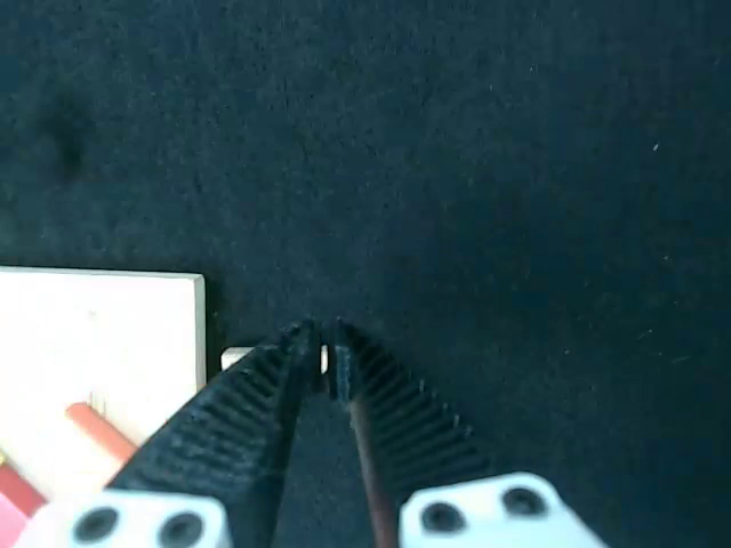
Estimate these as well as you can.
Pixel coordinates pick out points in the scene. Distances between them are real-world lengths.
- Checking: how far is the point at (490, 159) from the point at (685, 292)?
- 6.8 cm.
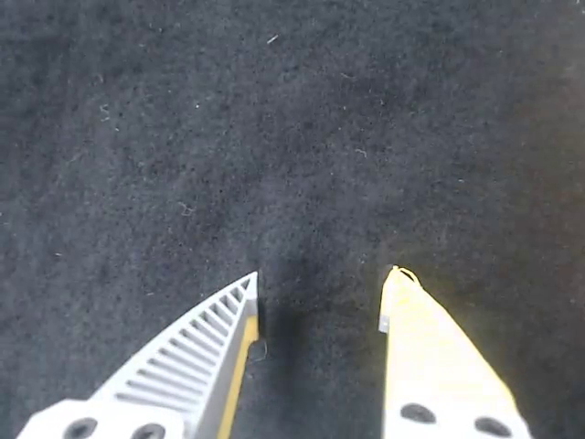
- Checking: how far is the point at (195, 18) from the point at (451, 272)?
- 12.3 cm.
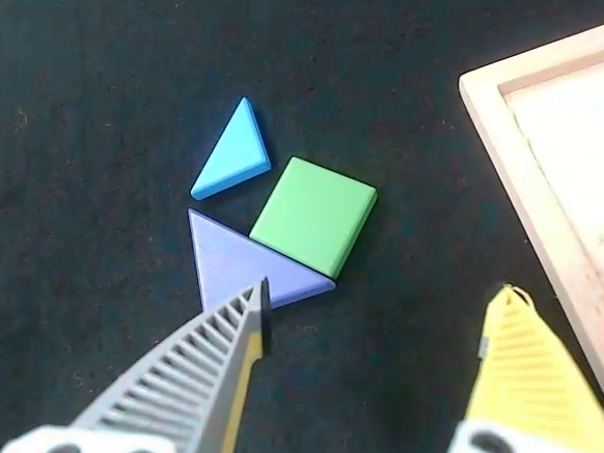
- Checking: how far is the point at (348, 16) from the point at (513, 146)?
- 9.3 cm.
